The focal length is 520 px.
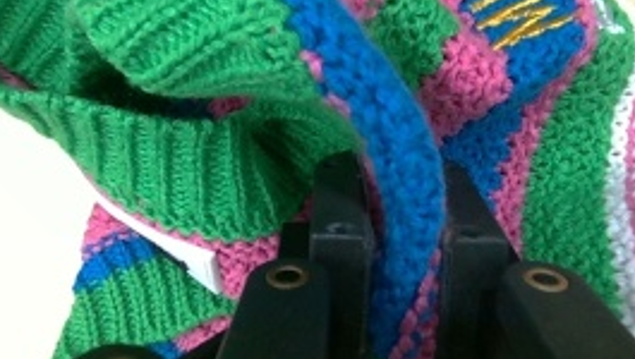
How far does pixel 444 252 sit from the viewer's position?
0.074 m

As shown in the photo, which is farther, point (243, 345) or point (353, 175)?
point (353, 175)

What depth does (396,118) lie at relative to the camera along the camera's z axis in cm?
7.2

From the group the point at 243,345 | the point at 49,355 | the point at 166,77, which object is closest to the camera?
the point at 243,345

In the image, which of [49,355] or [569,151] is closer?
[569,151]

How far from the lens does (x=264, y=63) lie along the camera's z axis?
7.5 cm

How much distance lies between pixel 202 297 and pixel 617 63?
0.088 m

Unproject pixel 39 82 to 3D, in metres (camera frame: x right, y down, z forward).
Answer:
(-0.051, -0.018, 0.097)

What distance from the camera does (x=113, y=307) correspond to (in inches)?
3.83

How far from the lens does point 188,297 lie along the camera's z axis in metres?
0.097

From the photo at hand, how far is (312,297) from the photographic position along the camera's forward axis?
0.066m

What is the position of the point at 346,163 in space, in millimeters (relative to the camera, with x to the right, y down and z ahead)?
(5, -3, 92)

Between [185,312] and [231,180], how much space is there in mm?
26

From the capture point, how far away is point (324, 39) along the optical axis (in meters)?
0.072

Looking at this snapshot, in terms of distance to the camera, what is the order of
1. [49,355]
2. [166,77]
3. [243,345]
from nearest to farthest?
[243,345], [166,77], [49,355]

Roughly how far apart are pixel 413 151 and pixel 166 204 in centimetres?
4.5

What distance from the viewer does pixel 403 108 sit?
0.072 meters

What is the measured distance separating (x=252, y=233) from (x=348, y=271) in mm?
26

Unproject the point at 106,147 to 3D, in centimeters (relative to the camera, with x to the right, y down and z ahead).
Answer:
(-3.7, -0.6, 9.2)

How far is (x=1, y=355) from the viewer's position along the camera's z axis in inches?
5.06

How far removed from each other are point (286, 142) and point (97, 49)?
0.036 meters
